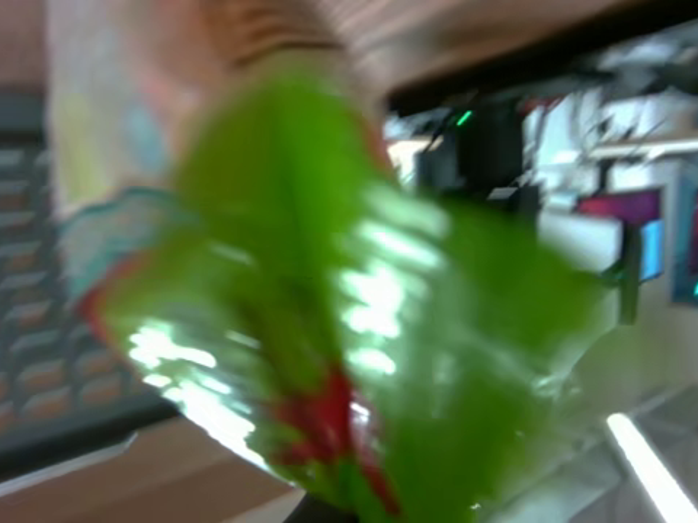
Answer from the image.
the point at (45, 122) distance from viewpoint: 370 millimetres.
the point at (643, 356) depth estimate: 3518 millimetres.
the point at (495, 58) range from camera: 326 millimetres.
